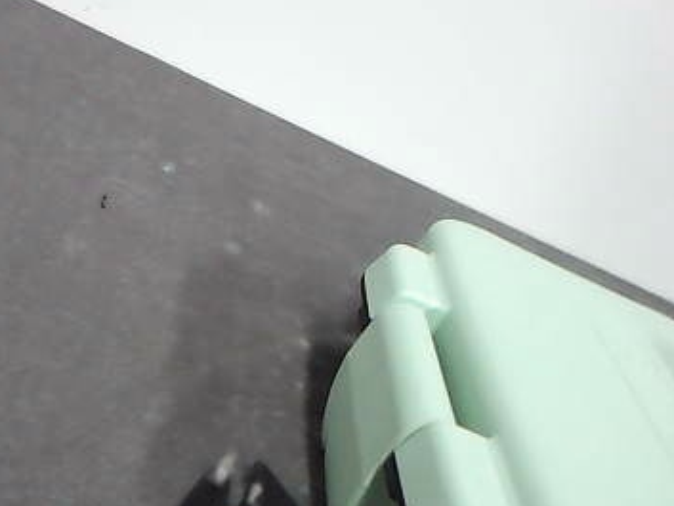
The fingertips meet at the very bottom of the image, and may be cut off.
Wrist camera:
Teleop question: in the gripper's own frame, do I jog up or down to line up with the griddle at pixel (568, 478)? down
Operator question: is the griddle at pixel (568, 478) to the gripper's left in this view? no
